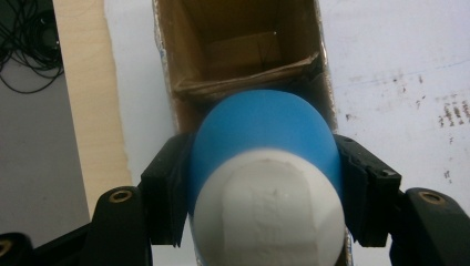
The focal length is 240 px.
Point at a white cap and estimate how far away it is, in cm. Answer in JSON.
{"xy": [268, 222], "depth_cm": 5.9}
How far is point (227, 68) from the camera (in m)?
0.322
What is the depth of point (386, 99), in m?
0.310
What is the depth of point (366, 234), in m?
0.079
